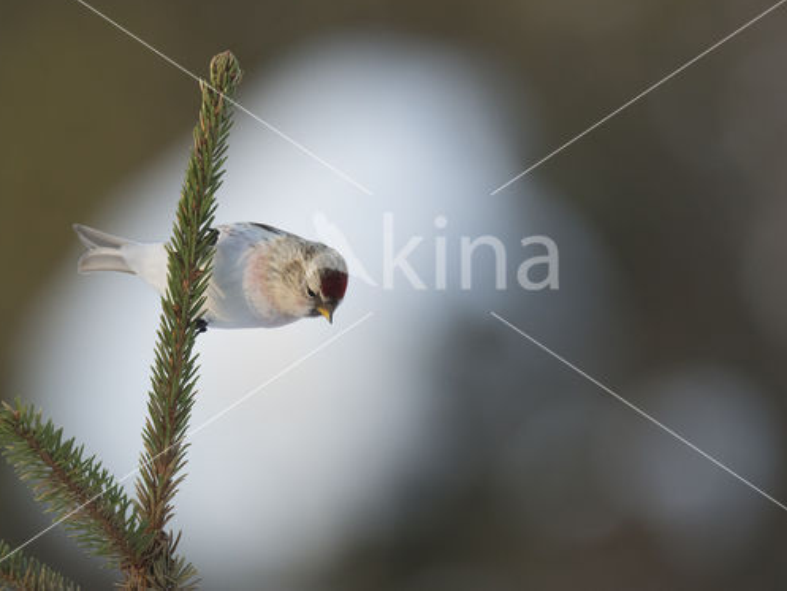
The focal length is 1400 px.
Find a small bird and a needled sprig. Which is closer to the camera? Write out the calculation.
Small bird: pixel (238, 274), depth ≈ 66.3 cm
Needled sprig: pixel (70, 484), depth ≈ 56.8 cm
Compare the depths: 56.8 < 66.3
Closer to the camera: needled sprig
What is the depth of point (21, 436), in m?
0.557
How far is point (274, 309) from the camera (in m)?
0.657
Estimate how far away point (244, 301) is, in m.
0.656
